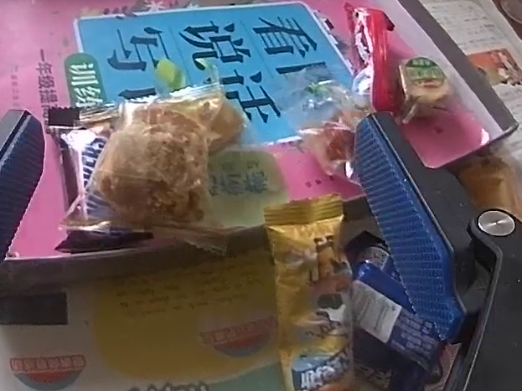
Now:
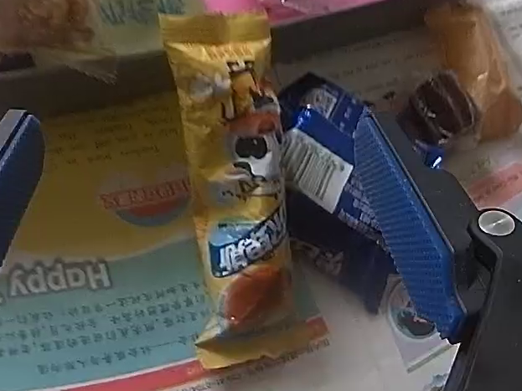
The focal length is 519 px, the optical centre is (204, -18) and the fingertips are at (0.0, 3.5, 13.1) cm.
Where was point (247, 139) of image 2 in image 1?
[327, 295]
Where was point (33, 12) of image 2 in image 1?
[159, 202]
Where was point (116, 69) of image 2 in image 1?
[226, 244]
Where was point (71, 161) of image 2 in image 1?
[176, 307]
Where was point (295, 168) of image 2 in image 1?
[358, 311]
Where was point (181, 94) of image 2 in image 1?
[277, 262]
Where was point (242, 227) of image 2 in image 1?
[320, 357]
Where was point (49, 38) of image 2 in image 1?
[171, 220]
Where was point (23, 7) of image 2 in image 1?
[151, 198]
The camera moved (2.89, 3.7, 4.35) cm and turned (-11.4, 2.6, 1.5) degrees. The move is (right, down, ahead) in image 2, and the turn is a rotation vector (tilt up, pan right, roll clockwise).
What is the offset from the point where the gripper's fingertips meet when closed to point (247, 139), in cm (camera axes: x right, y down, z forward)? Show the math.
In image 1: (327, 295)
Lens distortion: too large to triangulate
Estimated depth ≈ 14.7 cm
Right of the camera ≈ 1.3 cm
Down from the camera ≈ 4.6 cm
From the fingertips = (right, down, depth) − fingertips = (1.3, 4.6, 14.7) − (0.0, 3.5, 13.1) = (1.3, 1.1, 1.6) cm
Would the fingertips close on that exact spot? maybe
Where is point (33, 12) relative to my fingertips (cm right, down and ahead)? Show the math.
In image 1: (159, 202)
Lens distortion: noticeable, but triangulation still works here
Without the rotation = (159, 202) rotated by (11.4, -2.6, -1.5) degrees = (143, 90)
Parallax in x = 143 − 33 = 110 px
Pixels from centre = 143 − 204 = -61 px
Depth = (focal length × move right − pixels from centre × move ahead) / parallax = (519 × 2.89 − (-61) × 4.35) / 110 = (1499.91 − (-265.35)) / 110 = 1765.26 / 110 = 16.0 cm
Right of the camera ≈ -5.5 cm
Down from the camera ≈ 1.0 cm
From the fingertips = (right, down, depth) − fingertips = (-5.5, 1.0, 16.0) − (0.0, 3.5, 13.1) = (-5.5, -2.5, 2.9) cm
Would the fingertips close on that exact spot? no
